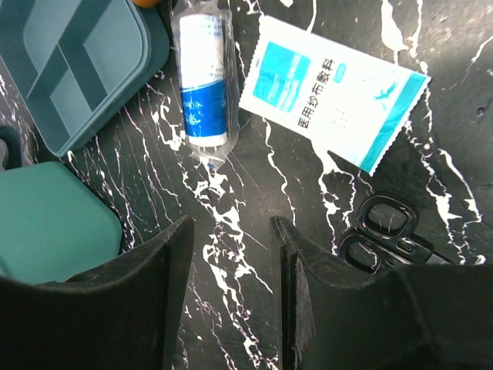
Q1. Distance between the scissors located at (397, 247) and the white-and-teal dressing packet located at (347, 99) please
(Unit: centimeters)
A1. Roughly 9.3 centimeters

